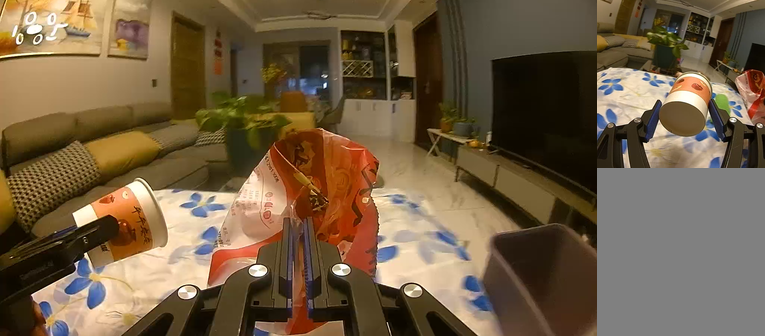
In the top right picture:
* **the paper cup at (688, 103) vs the table at (606, 100) farther:** The table
* **pixel (741, 17) camera range:** 2.24 m
* **far object pixel (700, 30) vs pixel (758, 69):** Pixel (700, 30)
* **the paper cup at (688, 103)–the table at (606, 100) distance:** 0.25 m
* **pixel (647, 30) z distance from camera:** 2.45 m
* **Euclidean pixel (756, 23)–pixel (758, 69):** 1.39 m
* **pixel (647, 30) ↔ pixel (763, 96) distance:** 3.04 m
* **point-to-point distance pixel (741, 17)–pixel (700, 30):** 2.47 m
